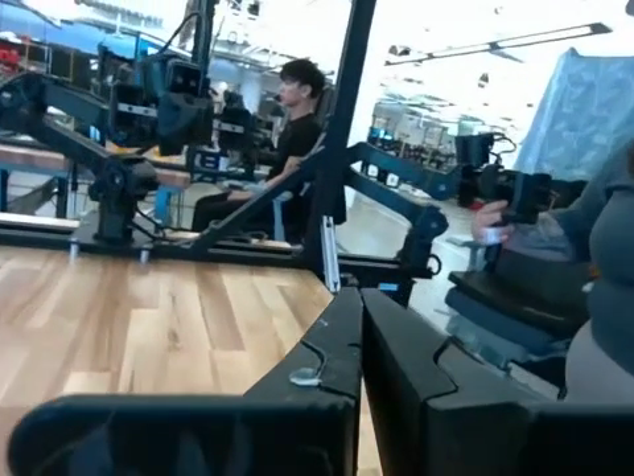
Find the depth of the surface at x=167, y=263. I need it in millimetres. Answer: 751
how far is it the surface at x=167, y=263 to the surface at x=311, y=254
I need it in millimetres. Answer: 277
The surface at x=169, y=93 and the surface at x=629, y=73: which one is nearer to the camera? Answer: surface at x=169, y=93
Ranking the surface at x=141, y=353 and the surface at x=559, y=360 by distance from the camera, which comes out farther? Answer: surface at x=559, y=360
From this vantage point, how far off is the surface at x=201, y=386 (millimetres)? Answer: 432
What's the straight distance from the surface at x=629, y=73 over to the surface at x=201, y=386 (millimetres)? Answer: 2611
